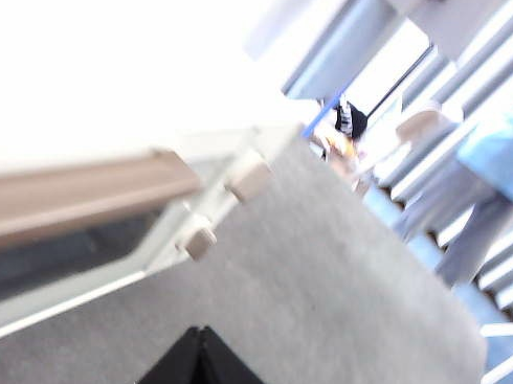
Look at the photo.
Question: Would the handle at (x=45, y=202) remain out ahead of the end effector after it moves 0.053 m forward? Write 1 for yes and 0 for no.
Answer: 1

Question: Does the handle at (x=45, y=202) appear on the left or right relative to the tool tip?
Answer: left

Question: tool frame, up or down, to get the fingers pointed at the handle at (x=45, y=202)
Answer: up

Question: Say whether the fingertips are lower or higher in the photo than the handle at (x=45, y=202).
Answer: lower

